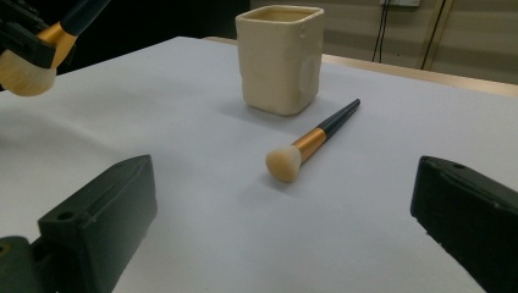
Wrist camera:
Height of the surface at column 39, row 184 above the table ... 0 cm
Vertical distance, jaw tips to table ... 9 cm
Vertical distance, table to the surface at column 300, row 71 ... 6 cm
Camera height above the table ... 17 cm
